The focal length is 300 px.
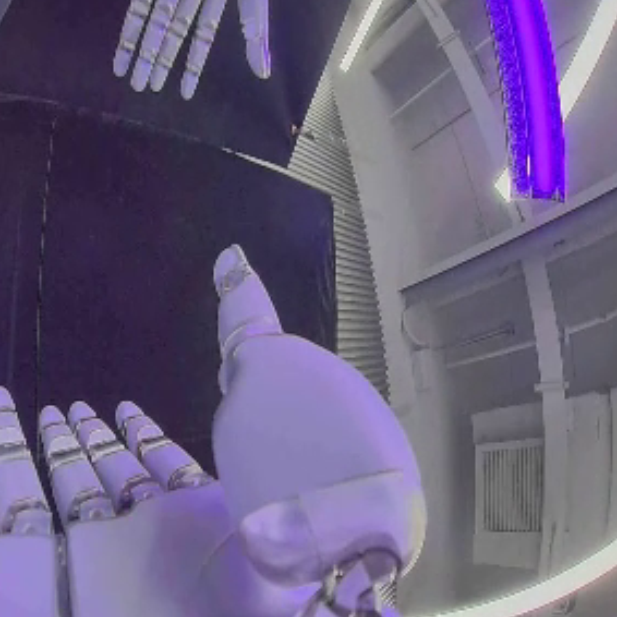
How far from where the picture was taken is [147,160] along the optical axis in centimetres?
74.3

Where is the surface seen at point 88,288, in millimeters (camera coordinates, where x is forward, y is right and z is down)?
(614, -567, -44)

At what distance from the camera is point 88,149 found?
2.014 feet

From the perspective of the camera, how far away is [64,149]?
56.5 centimetres

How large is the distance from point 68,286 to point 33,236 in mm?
151

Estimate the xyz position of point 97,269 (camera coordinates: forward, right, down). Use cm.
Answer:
(63.3, -55.2, -8.8)

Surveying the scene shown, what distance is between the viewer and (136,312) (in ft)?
2.280

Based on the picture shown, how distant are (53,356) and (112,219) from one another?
347mm

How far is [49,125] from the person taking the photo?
53.3 cm

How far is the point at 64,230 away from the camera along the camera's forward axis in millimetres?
569

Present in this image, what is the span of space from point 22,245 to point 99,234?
0.216 meters

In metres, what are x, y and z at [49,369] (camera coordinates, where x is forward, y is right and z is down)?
(0.528, -0.637, 0.129)

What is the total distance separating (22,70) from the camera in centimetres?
41.6

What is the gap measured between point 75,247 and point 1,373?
1.119 ft

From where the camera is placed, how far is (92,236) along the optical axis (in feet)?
2.052

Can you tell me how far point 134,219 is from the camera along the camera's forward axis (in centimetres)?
71.1
